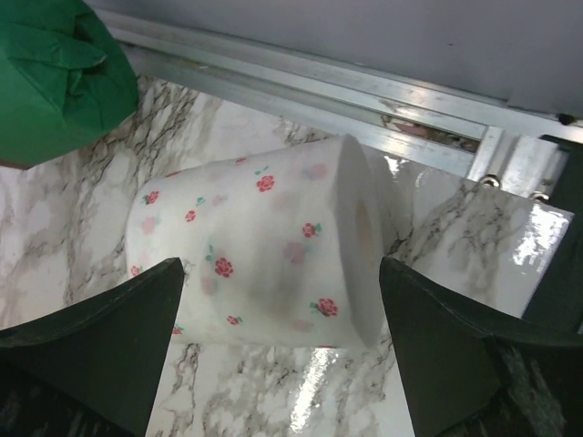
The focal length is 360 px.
**Question:** If an editor dragged the two together until they overlapped, respecting occlusion by depth, which of the green roll at [67, 84] or the white paper towel roll at [274, 231] would get covered?
**Answer:** the green roll

**Question:** Measured horizontally, which is nearer the left border of the photo: the white paper towel roll at [274, 231] or the green roll at [67, 84]?
**Answer:** the green roll

**Question:** In this photo, which way should my eyes move to go from the white paper towel roll at [274, 231] to the green roll at [67, 84], left or right?
**Answer:** left

